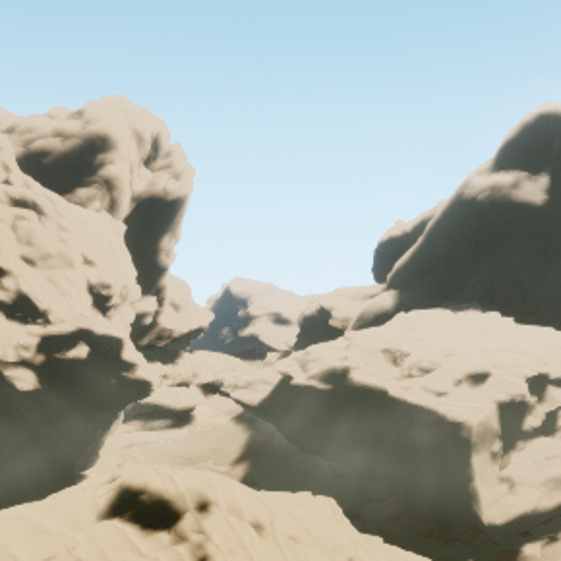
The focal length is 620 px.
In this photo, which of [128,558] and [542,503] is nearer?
[128,558]

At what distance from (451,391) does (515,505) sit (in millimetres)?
11512

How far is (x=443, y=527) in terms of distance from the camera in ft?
146

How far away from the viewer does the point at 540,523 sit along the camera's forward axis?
4148 cm

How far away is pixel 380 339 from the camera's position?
199ft

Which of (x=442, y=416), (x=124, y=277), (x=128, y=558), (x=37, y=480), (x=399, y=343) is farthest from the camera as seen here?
(x=124, y=277)

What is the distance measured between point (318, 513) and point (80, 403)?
3096cm

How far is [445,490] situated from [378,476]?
37.7ft

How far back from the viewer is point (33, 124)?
86.8 m

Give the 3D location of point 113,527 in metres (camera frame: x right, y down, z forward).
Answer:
(-5.87, 8.93, 21.96)

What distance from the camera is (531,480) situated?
42.9 meters

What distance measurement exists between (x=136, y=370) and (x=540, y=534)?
3715 centimetres

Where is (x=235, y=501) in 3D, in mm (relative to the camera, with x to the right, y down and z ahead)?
(-1714, 8885, 23924)

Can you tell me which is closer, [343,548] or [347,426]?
[343,548]

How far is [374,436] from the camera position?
2077 inches

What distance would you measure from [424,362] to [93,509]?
37.6m

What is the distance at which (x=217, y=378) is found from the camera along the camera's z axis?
2653 inches

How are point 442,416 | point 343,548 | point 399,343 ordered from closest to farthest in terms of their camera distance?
point 343,548 → point 442,416 → point 399,343

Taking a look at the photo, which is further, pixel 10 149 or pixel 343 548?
pixel 10 149

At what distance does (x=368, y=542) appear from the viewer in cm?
3197

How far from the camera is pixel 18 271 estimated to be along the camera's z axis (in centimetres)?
6071

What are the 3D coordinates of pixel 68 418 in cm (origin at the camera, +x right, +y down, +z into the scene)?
(-1839, 1268, 5621)

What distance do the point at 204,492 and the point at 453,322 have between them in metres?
50.0
